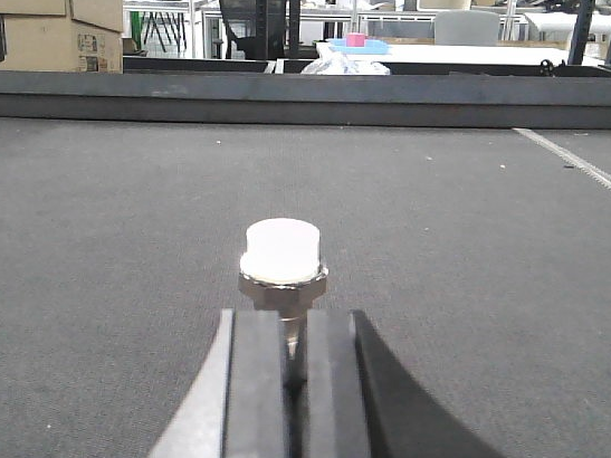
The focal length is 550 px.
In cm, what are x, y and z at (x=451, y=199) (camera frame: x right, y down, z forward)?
(16.8, -3.4, 64.0)

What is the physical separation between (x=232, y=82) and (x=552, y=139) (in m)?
0.521

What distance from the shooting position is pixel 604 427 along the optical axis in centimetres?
32.0

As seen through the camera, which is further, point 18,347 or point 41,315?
point 41,315

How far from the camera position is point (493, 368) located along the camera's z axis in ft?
1.195

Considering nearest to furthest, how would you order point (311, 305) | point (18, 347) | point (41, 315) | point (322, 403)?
point (322, 403) → point (311, 305) → point (18, 347) → point (41, 315)

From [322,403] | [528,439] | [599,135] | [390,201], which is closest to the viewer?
[322,403]

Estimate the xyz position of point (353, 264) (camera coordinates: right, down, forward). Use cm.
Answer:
(4.2, 3.1, 49.2)

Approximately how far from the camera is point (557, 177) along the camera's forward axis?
0.718 meters

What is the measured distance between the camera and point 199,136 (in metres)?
0.842

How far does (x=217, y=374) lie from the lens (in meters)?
0.093

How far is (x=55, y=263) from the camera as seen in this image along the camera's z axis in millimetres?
479

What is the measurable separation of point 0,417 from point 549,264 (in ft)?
1.422

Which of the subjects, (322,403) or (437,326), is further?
(437,326)

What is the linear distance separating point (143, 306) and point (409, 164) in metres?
0.445

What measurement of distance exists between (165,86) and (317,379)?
0.872 metres

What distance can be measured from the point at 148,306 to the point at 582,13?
181.1 centimetres

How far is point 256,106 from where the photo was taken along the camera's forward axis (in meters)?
0.913

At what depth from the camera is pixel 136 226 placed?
0.552 meters

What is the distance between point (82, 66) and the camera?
92.1 cm

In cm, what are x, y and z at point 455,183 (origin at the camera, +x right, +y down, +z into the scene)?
(18.4, -5.6, 68.7)

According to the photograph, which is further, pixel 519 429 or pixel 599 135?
pixel 599 135

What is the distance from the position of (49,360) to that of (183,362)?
0.087 metres
